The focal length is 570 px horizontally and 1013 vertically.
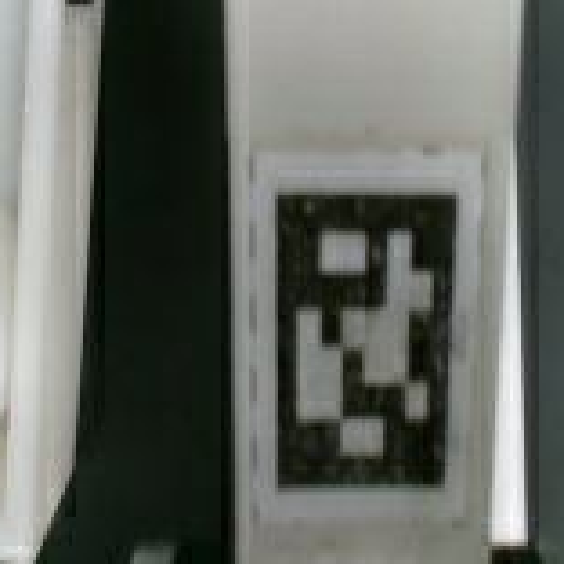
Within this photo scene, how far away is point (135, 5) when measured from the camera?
14.7 cm

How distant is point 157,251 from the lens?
156 millimetres

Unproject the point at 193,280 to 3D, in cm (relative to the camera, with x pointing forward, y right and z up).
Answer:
(15.8, -2.4, 0.0)

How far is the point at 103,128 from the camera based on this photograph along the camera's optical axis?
5.96 inches

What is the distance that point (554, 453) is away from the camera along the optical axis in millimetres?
172

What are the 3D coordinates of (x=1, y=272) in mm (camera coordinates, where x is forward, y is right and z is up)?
(149, -71, 1)

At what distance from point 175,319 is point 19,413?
0.040 metres

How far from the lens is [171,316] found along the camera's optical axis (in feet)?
0.522

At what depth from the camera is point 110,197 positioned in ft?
0.505

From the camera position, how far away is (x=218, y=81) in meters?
0.150

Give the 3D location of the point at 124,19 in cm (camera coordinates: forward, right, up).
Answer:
(14.8, -4.0, 3.7)

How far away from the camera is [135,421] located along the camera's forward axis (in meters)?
0.163

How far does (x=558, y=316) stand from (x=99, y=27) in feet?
0.447

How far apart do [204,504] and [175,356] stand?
0.087 ft

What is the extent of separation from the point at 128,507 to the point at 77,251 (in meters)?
0.044

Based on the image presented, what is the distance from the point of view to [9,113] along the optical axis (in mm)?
149

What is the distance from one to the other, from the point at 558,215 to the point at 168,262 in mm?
111

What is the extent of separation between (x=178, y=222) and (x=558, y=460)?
12.1 cm
